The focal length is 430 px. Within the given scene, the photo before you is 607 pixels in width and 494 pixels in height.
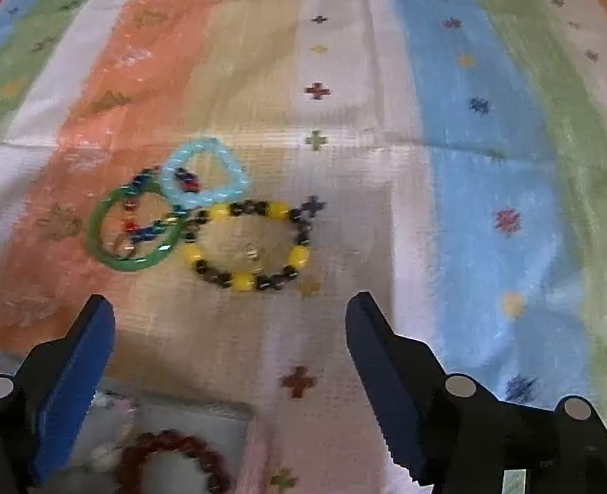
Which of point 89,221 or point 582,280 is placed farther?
point 89,221

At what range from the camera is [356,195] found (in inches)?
11.43

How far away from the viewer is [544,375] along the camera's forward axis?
0.230 metres

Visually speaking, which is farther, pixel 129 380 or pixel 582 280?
pixel 582 280

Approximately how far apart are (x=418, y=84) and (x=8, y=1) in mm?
636

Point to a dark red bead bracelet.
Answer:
[168,492]

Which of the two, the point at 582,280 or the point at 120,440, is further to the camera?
the point at 582,280

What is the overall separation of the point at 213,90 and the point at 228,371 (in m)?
0.236

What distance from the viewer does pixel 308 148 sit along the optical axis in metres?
0.311

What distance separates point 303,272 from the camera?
0.874 ft

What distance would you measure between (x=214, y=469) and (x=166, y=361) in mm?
73

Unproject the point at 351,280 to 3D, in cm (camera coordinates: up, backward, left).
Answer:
(-2.1, -26.2, -2.9)

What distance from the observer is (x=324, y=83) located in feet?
1.125

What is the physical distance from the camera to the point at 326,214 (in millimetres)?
285

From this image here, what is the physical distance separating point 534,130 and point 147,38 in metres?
0.389

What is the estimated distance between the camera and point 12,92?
0.361 metres

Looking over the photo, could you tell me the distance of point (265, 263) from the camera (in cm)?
27.1

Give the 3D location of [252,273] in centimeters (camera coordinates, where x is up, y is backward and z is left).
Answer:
(-1.7, -26.6, 3.2)
